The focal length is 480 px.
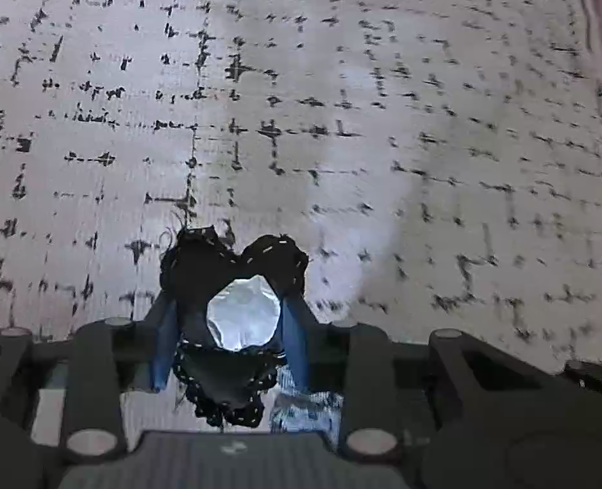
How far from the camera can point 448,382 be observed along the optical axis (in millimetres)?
84

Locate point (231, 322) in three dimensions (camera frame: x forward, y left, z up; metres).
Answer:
(0.143, 0.021, -0.024)

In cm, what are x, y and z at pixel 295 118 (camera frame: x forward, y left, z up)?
(24.2, 0.2, 6.5)

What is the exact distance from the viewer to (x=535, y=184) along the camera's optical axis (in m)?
0.278

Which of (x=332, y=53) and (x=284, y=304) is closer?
(x=284, y=304)

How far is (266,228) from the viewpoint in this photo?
0.708 feet

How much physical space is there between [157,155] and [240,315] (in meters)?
0.109

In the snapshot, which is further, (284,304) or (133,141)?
(133,141)

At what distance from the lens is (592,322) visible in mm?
264

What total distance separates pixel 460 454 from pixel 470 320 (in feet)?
0.592

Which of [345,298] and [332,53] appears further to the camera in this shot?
[332,53]

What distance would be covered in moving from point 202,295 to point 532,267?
19.9 cm

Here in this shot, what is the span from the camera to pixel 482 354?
95 mm

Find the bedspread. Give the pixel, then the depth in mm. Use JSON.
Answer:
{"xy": [174, 18], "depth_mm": 246}

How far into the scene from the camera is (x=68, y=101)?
21.3 cm

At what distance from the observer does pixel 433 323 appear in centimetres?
22.4

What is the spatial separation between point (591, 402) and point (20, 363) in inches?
3.98

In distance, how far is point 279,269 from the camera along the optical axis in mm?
154
